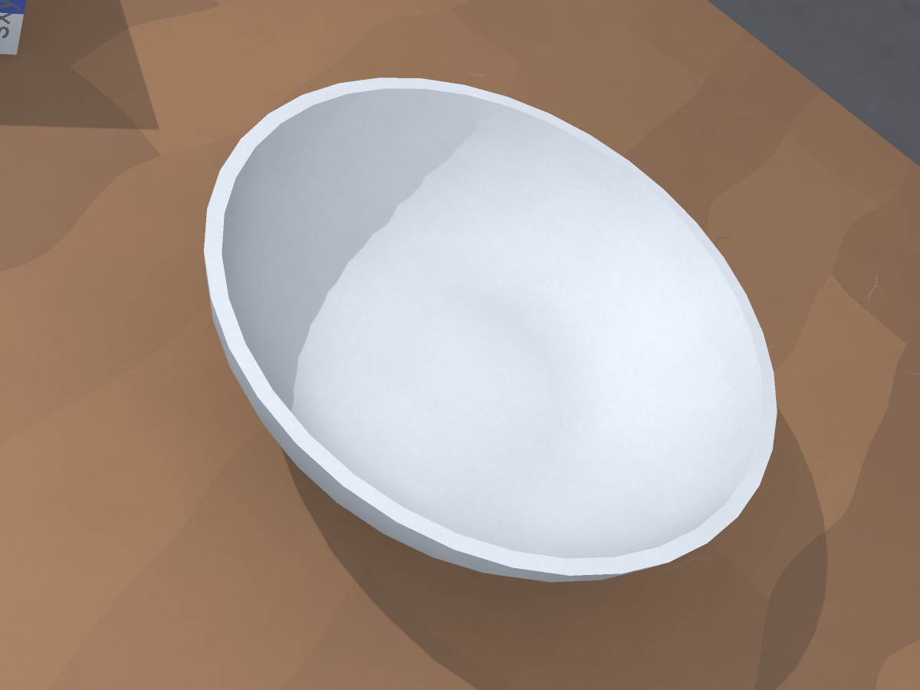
The distance of the point at [357, 404] from the bowl at [487, 331] is about 4 cm.
The camera sees the bowl at [487, 331] at a depth of 26 cm.
The camera is separated from the point at [776, 452] by 28 cm.
The point at [596, 315] appears at a camera distance of 27 cm.
From the camera's viewpoint, the closer of the point at [888, 248] and the point at [379, 177] is the point at [379, 177].
From the lens, the point at [376, 418] is about 24 cm away.
The actual distance between the point at [376, 418] and the point at [596, 315] is close to 6 cm.
